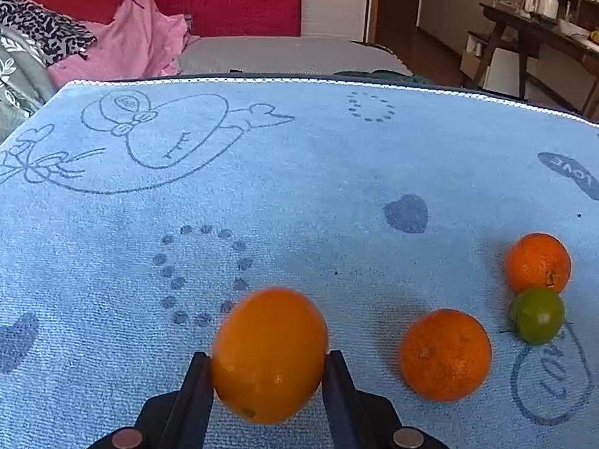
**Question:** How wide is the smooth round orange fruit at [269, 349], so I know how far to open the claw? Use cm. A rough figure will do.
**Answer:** Around 3cm

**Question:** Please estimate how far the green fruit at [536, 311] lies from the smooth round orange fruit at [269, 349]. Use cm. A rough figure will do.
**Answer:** Around 14cm

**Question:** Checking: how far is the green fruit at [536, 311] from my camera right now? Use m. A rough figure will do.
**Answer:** Around 0.16m

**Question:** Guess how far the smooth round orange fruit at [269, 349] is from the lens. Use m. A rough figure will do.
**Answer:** Around 0.11m

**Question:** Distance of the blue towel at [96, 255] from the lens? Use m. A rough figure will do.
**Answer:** Around 0.21m

